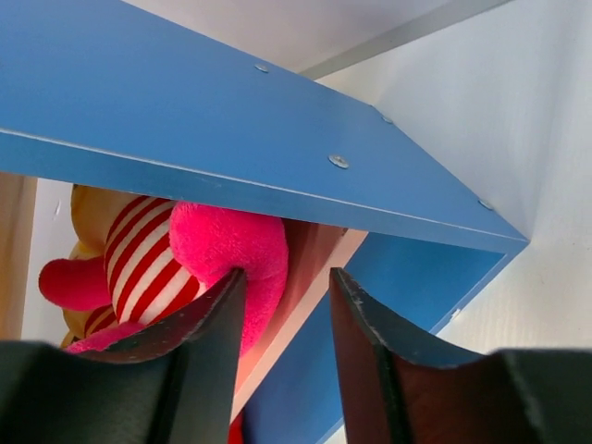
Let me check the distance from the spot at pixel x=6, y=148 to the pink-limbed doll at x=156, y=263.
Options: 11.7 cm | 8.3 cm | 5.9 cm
8.3 cm
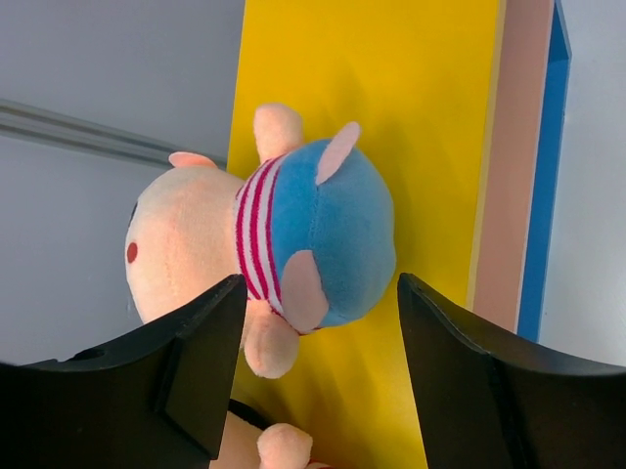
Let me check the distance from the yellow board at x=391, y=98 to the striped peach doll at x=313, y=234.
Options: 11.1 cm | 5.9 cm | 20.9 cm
11.1 cm
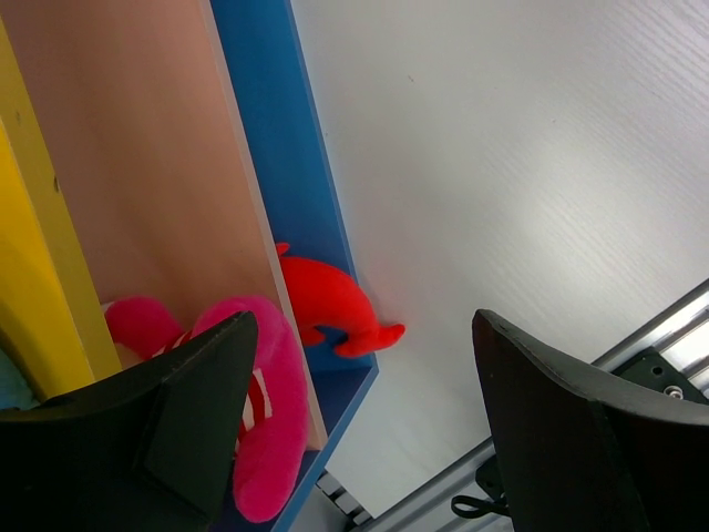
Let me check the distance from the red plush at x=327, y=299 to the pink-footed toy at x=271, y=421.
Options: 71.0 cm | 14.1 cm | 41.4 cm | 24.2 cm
14.1 cm
